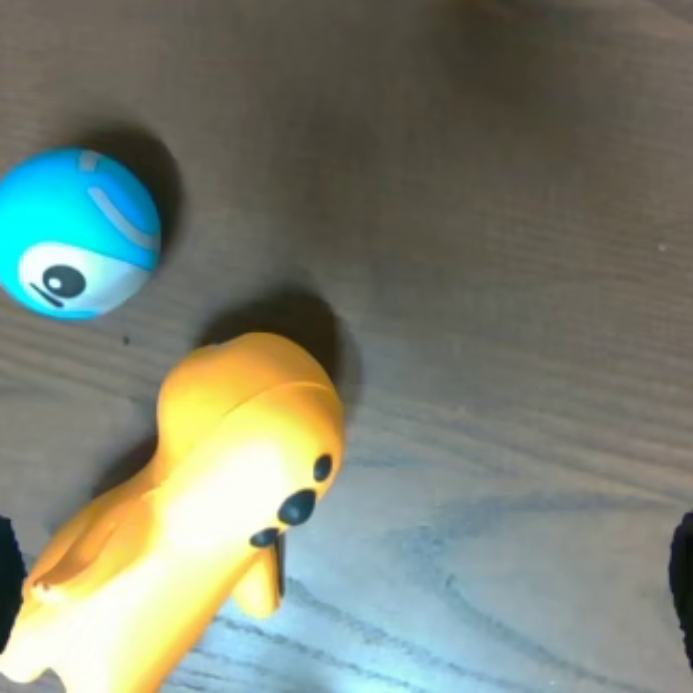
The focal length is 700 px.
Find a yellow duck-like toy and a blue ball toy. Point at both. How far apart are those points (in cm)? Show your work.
Yellow duck-like toy: pixel (168, 550), depth ≈ 21.0 cm
Blue ball toy: pixel (71, 219), depth ≈ 22.0 cm
Difference across the image ≈ 10.6 cm
Depth difference = 22.0 - 21.0 = 1.0 cm
Straight-line distance = √(difference across the image² + depth difference²) = √(10.6² + 1.0²) = 10.6 cm
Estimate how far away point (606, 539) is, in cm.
27.3
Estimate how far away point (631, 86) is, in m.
0.274
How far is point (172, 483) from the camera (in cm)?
21.3
